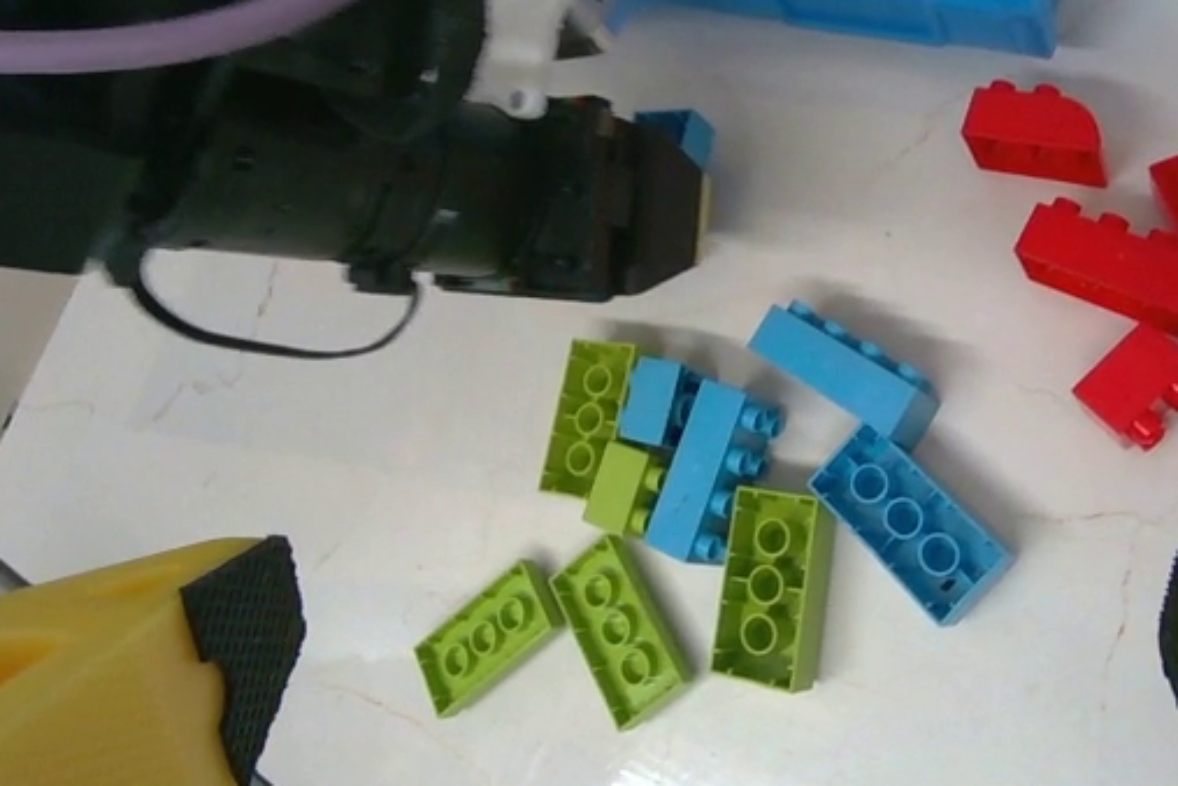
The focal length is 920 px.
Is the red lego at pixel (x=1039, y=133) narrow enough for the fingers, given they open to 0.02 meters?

no

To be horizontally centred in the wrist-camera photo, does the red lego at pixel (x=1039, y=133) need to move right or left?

left

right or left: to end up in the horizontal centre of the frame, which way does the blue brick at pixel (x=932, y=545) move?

left

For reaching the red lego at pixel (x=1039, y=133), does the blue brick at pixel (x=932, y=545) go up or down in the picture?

up

